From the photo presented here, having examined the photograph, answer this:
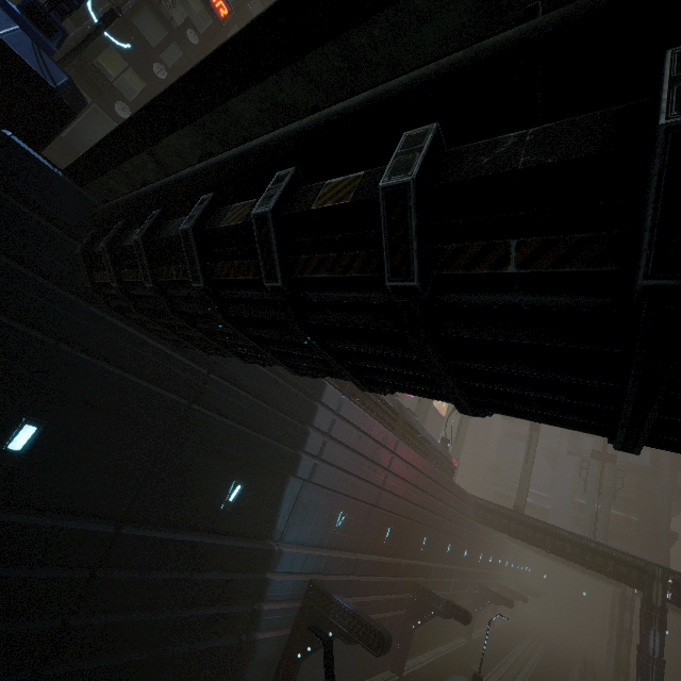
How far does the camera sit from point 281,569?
40.5 feet

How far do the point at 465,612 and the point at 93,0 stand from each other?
37.1m

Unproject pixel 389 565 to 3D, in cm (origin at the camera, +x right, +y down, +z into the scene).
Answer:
(279, 1269, 1920)

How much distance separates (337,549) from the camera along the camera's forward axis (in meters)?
15.8

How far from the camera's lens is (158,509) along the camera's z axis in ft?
29.0

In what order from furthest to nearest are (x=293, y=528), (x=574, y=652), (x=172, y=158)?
1. (x=574, y=652)
2. (x=293, y=528)
3. (x=172, y=158)

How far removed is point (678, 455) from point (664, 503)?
8284mm

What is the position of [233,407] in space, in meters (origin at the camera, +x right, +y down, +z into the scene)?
(-3.16, 1.97, 10.07)

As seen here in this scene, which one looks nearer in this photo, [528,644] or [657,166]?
[657,166]

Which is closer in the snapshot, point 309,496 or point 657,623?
point 309,496

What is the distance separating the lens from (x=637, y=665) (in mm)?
24266

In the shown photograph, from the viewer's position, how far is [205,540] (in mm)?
9836

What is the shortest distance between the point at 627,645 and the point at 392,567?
3730 centimetres

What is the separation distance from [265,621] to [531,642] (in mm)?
50798

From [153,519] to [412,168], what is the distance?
10.2 m

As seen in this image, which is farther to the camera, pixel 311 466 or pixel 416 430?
pixel 416 430

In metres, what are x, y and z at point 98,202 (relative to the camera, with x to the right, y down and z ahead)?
(-5.03, -2.86, 7.08)

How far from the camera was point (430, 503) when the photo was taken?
2308 cm

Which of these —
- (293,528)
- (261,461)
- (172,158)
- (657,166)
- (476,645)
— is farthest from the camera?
(476,645)

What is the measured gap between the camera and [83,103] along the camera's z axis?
300 inches

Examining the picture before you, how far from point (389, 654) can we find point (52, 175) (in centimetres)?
2801

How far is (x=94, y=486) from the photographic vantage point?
7.66 metres

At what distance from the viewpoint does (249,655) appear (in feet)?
37.9
